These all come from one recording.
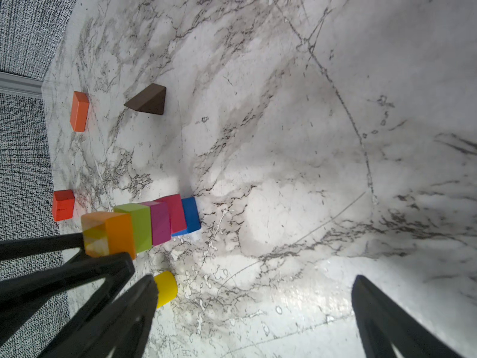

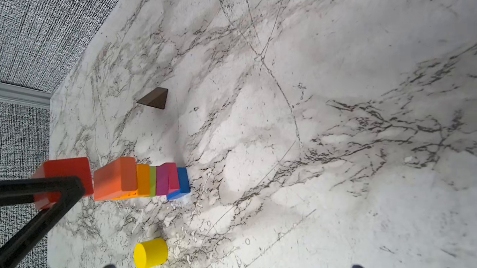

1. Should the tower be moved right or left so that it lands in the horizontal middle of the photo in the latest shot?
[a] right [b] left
[a] right
